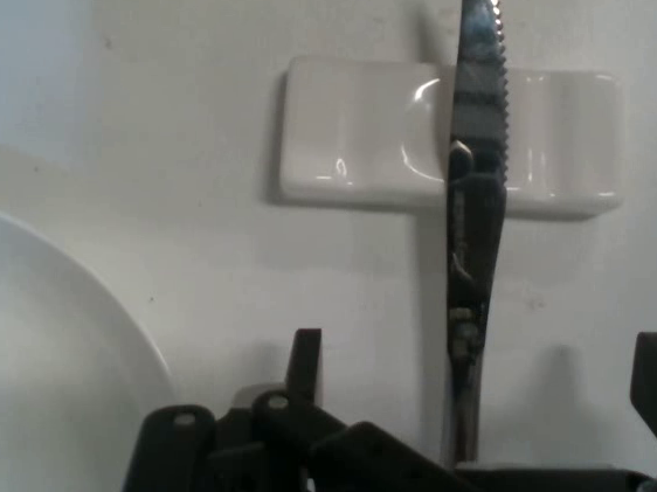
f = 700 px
Q1. How far away does the spot at pixel (447,277) sit from the point where this was shot?
A1. That's 8.8 inches.

Q2. Give me the direct distance from the spot at pixel (379,32) to the spot at pixel (447,277).
A2. About 3.3 inches apart.

Q3. Measure how far the spot at pixel (194,129) and the spot at pixel (207,314) are from each other.
A3. It's about 2.4 inches.

Q4. Please compute the straight-line distance between the spot at pixel (513,429) and the spot at pixel (46,82).
A4. 7.3 inches

Q5. Compute the depth of the spot at pixel (46,82) in camera coordinates.
A5. It's 9.0 inches away.

